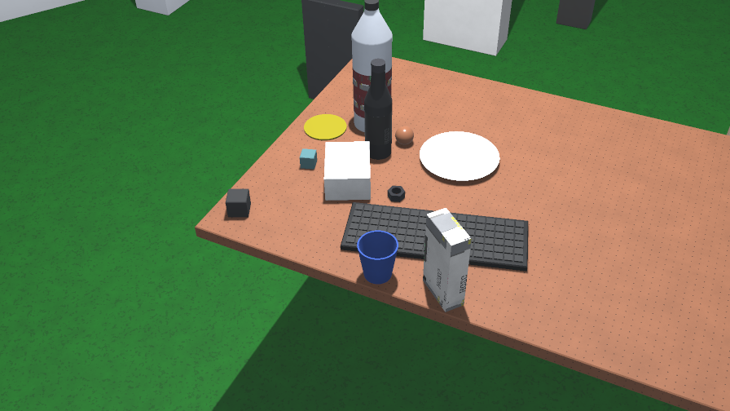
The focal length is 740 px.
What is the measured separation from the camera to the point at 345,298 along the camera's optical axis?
2.277 meters

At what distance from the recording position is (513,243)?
1438 millimetres

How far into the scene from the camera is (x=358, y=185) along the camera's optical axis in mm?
1533

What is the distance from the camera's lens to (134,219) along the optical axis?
8.377ft

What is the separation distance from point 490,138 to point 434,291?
507 mm

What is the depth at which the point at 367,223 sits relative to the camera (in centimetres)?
148.2

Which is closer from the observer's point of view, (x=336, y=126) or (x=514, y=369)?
(x=336, y=126)

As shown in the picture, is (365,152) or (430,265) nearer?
(430,265)

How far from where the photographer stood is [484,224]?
1.474 meters

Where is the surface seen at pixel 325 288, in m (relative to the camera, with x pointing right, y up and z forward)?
(-0.123, -0.257, 2.308)

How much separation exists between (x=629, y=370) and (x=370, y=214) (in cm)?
56.5

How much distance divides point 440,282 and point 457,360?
0.854m

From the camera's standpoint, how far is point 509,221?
1.480 m

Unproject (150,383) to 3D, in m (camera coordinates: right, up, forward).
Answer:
(-0.593, -0.492, 2.055)

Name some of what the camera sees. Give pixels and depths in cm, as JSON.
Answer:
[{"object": "bottle", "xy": [378, 112], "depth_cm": 157.6}, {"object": "box", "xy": [446, 258], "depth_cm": 125.4}, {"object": "cup", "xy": [377, 249], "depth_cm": 140.0}]

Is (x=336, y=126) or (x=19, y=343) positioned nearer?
(x=336, y=126)

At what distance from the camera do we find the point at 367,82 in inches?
64.70

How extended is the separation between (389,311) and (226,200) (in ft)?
2.880
